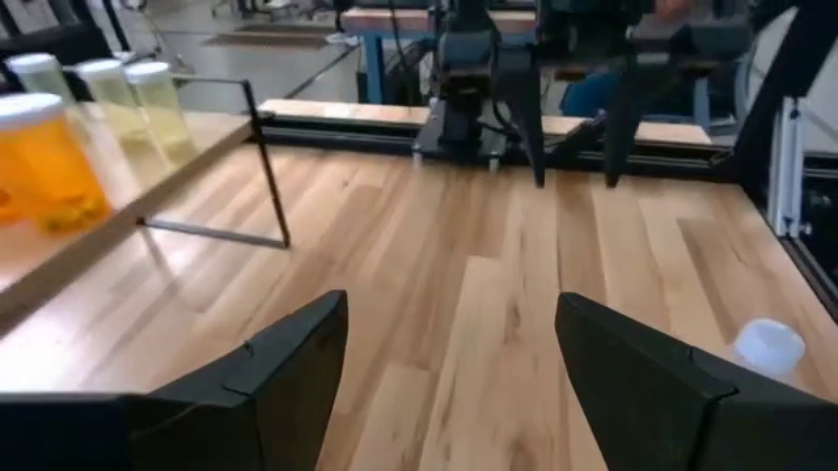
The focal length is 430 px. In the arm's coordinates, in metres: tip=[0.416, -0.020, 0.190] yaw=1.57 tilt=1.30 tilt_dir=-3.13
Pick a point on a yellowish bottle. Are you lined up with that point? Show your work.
Yellowish bottle: pixel (100, 72)
Spot straight below the gripper: below the picture
Error right in the picture ~ -0.234 m
Error up in the picture ~ 0.225 m
Picture right, in the arm's axes = (cos(yaw), sin(yaw)) = (cos(1.57), sin(1.57)) = (0.001, 1.000)
Picture up, in the arm's axes = (-sin(yaw), cos(yaw)) = (-1.000, 0.001)
Move = error right * picture right + error up * picture up = -0.234 * (0.001, 1.000) + 0.225 * (-1.000, 0.001) = (-0.225, -0.234) m
Goal = tip + move = (0.416, -0.020) + (-0.225, -0.234) = (0.191, -0.254) m
Distance to move = sqrt((-0.225)**2 + (-0.234)**2) = 0.325 m
Lined up (within 0.02 m)? 0.325 >= 0.02, so no
